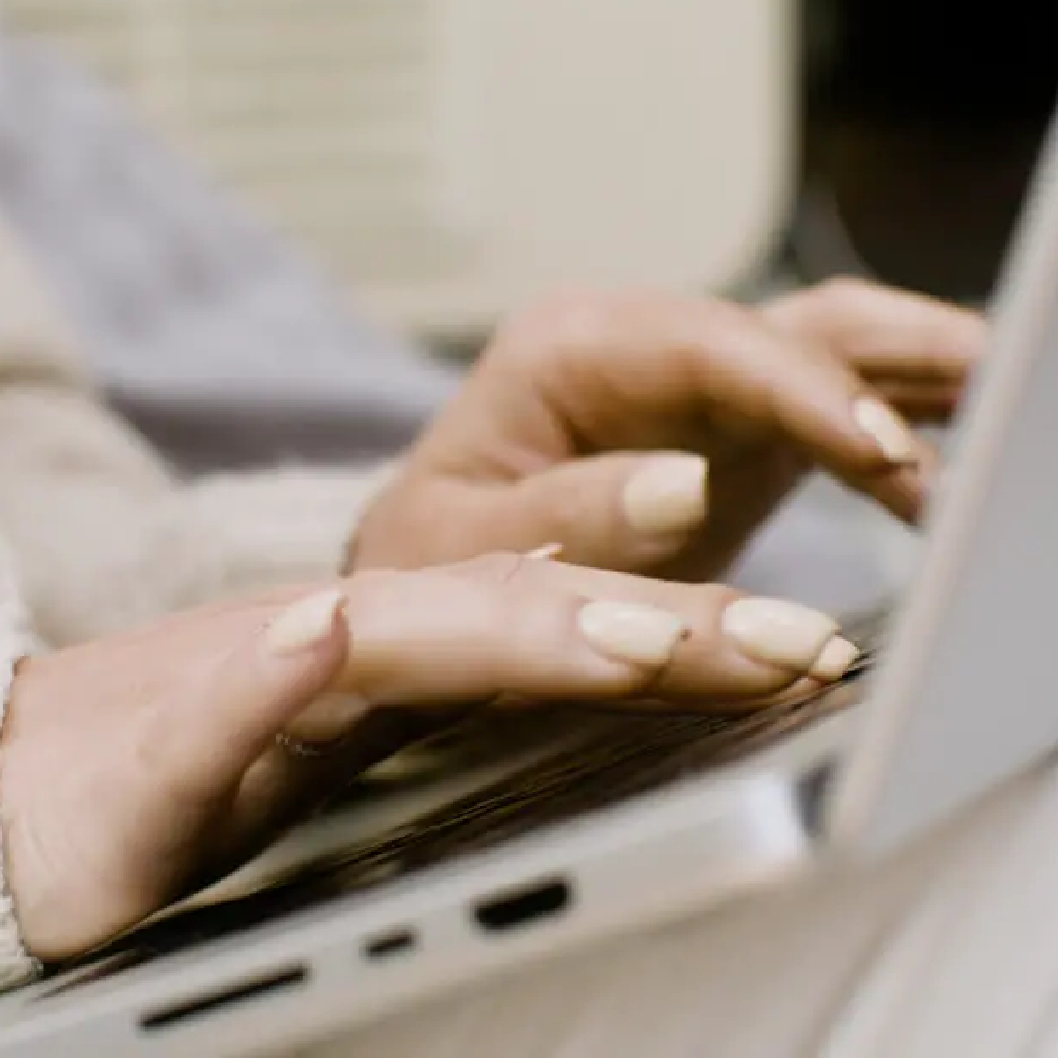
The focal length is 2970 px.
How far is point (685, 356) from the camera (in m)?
0.723
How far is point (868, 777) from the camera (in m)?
0.439
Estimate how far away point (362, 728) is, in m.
0.611
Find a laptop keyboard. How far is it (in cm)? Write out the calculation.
Position in the image: (498, 816)
Endpoints: (53, 987), (883, 632)
Size in pixels = √((883 - 53)² + (987 - 632)²) = 903 px
Actual size ≈ 16.4 cm
Distance = focal length · actual size / size in pixels = 2970 · 16.4 / 903 = 53.9 cm
